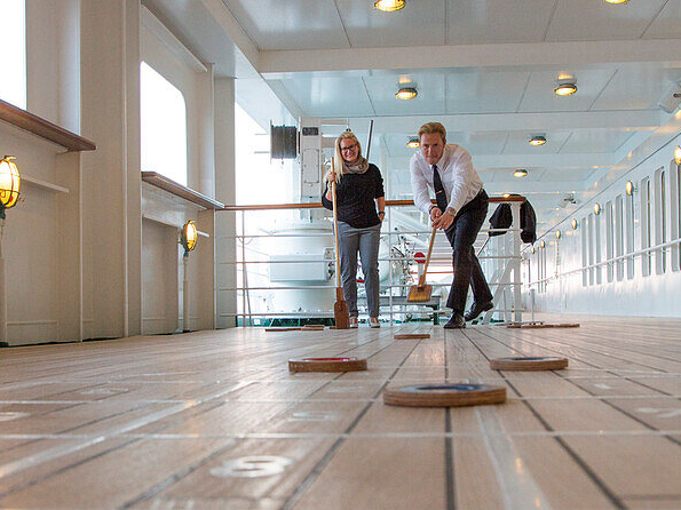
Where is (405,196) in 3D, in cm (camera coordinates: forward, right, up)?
(1512, 119, 107)

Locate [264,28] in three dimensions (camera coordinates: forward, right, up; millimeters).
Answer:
(6234, -568, 1692)

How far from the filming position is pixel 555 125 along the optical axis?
29.0 feet

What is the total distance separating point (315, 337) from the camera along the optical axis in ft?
12.7

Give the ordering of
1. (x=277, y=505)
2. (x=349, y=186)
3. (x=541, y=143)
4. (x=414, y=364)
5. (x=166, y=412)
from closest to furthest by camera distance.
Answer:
(x=277, y=505) < (x=166, y=412) < (x=414, y=364) < (x=349, y=186) < (x=541, y=143)

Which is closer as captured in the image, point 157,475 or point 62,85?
point 157,475

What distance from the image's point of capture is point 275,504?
56cm

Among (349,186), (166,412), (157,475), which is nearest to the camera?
(157,475)

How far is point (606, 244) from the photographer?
13.5 metres

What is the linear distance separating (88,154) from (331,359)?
3.09m

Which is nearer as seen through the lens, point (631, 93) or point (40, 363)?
point (40, 363)

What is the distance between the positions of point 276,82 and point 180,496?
22.9 feet

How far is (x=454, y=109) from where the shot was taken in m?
8.45

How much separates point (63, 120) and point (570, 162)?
337 inches

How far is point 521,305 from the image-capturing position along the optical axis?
6.99m

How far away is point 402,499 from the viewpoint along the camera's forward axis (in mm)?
584

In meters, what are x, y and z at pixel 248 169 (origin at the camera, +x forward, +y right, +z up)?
(10.44, -1.16, 1.07)

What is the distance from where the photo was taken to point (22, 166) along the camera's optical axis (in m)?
3.79

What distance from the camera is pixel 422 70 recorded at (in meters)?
6.67

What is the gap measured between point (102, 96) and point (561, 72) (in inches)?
166

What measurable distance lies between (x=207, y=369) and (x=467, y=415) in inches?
42.4

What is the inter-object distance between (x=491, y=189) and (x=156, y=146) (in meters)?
8.40

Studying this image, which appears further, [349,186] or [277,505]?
[349,186]
